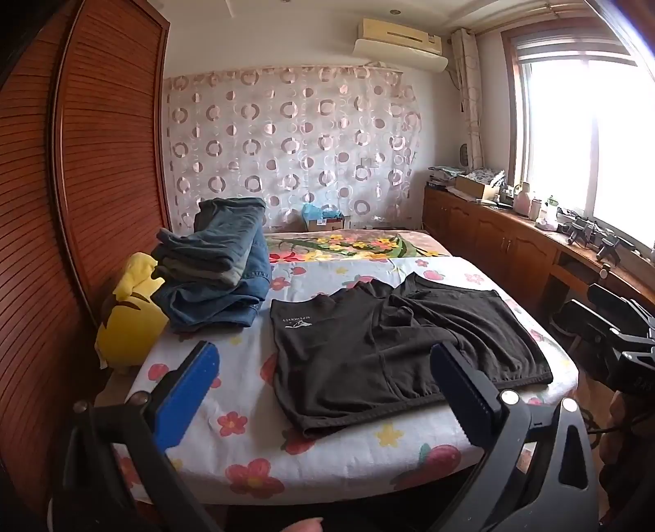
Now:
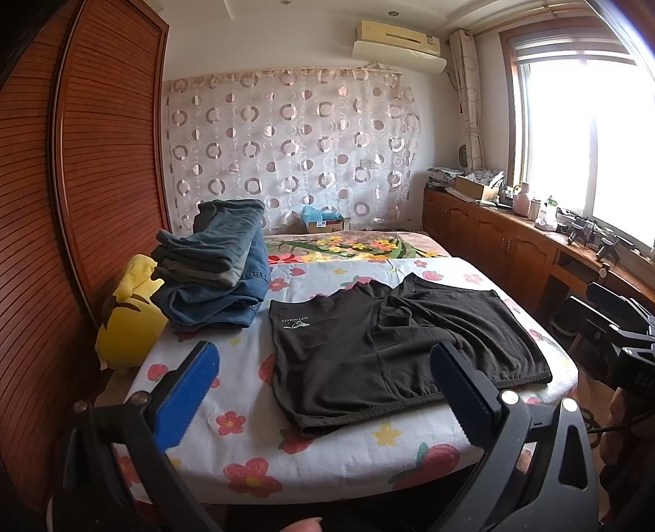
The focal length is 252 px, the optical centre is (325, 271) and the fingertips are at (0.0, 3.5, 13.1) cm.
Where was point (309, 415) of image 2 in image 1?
[311, 416]
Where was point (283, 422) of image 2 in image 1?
[285, 422]
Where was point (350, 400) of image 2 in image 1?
[352, 400]
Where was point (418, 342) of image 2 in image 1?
[420, 342]
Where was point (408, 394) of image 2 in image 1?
[410, 395]
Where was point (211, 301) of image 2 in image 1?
[212, 300]
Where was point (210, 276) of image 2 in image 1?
[211, 275]
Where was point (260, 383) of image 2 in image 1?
[261, 383]
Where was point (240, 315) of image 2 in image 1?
[241, 314]
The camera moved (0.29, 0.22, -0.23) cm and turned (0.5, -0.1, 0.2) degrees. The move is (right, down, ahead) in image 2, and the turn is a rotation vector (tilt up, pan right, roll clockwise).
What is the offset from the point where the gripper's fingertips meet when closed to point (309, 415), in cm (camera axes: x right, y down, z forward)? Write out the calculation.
Match in image 1: (311, 416)
Lens distortion: too large to triangulate
Estimated depth ≈ 23.7 cm
Right of the camera ≈ -1.6 cm
Down from the camera ≈ 15.4 cm
Offset = (right, down, depth) − fingertips = (-1.6, 15.4, 23.7) − (0.0, 3.5, 13.1) = (-1.6, 11.9, 10.6) cm
Between the fingers? no
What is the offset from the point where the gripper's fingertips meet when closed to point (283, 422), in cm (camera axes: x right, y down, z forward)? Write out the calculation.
Match in image 1: (285, 422)
Lens distortion: too large to triangulate
Estimated depth ≈ 23.4 cm
Right of the camera ≈ -4.5 cm
Down from the camera ≈ 16.2 cm
Offset = (right, down, depth) − fingertips = (-4.5, 16.2, 23.4) − (0.0, 3.5, 13.1) = (-4.5, 12.7, 10.3) cm
Between the fingers? no
